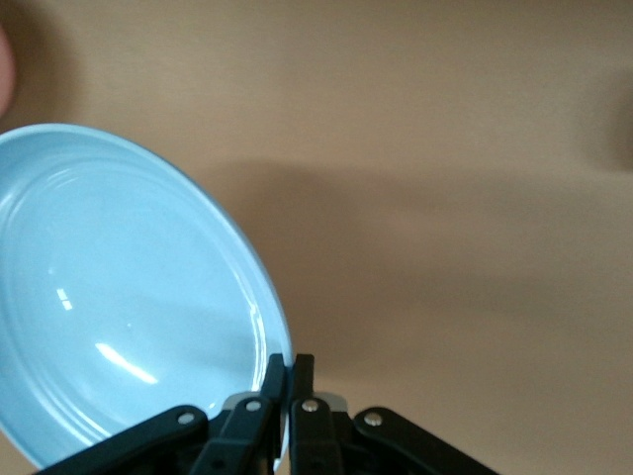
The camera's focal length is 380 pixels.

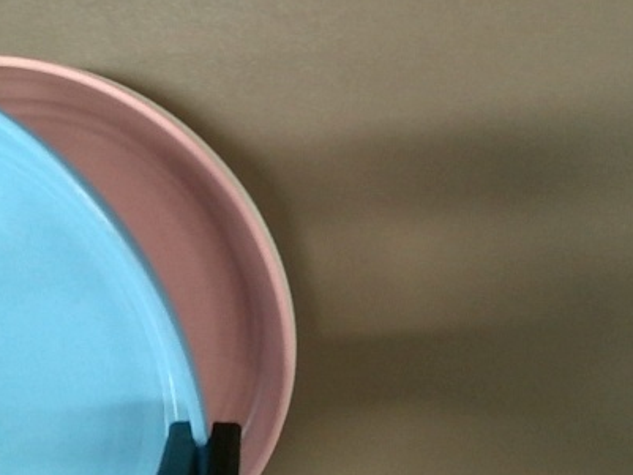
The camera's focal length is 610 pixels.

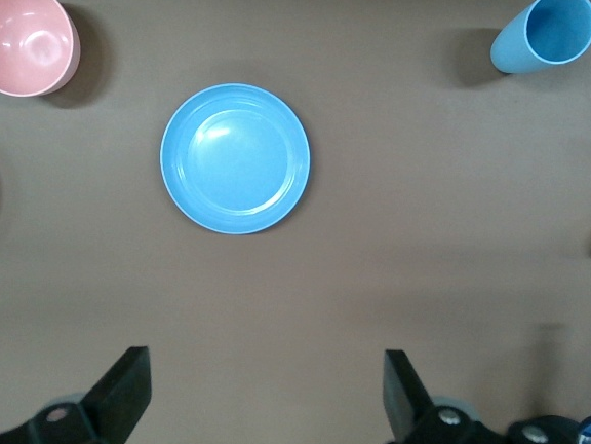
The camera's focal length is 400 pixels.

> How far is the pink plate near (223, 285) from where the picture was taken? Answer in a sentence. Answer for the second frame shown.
The camera's distance to the pink plate near (223, 285) comes out to 21.5 cm.
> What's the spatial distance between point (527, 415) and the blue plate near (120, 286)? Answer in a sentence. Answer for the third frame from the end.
The straight-line distance between point (527, 415) and the blue plate near (120, 286) is 40.4 cm.
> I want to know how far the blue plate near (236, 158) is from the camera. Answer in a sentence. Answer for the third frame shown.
Relative to the camera, the blue plate near (236, 158) sits at a depth of 54.0 cm.
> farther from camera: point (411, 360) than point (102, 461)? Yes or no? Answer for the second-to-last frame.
Yes.
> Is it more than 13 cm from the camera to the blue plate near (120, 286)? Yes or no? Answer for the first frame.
Yes.
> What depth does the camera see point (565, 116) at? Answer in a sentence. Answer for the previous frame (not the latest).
The camera sees point (565, 116) at a depth of 21.6 cm.
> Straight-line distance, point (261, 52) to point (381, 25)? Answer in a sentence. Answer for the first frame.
The distance from point (261, 52) to point (381, 25) is 9.5 cm.
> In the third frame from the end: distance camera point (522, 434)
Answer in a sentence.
In camera coordinates, point (522, 434) has a depth of 39.3 cm.
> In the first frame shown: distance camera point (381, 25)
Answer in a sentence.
Point (381, 25) lies at roughly 29.4 cm from the camera.
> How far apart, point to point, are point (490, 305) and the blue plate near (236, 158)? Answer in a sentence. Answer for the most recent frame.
The distance separating point (490, 305) and the blue plate near (236, 158) is roughly 42.3 cm.
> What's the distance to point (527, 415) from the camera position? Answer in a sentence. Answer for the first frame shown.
The estimated depth of point (527, 415) from the camera is 38.6 cm.
